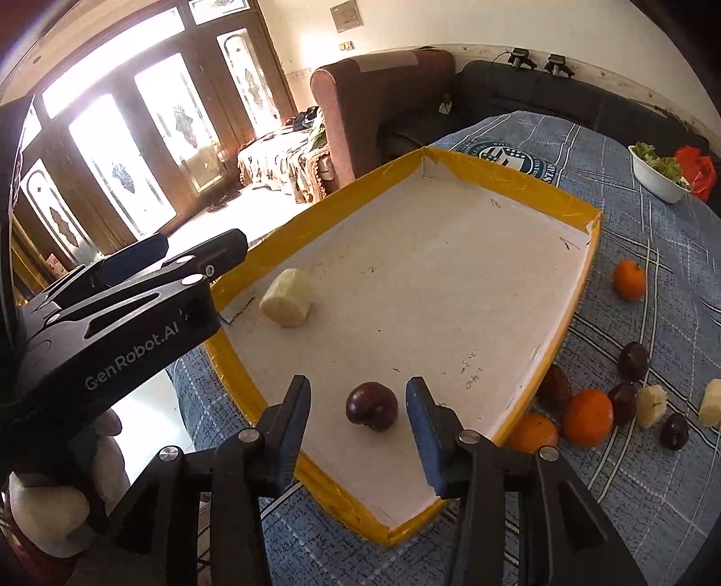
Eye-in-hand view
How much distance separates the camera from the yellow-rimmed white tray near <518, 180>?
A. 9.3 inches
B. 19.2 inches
A. 9.3 inches
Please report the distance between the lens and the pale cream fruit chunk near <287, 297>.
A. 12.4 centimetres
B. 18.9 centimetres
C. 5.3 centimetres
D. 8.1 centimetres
B. 18.9 centimetres
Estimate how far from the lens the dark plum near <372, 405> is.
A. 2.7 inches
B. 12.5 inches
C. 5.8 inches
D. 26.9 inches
C. 5.8 inches
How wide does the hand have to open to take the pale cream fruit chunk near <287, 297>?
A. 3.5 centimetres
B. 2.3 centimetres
A. 3.5 centimetres
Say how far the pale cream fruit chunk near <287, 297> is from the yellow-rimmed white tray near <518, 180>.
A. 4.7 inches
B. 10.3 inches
B. 10.3 inches
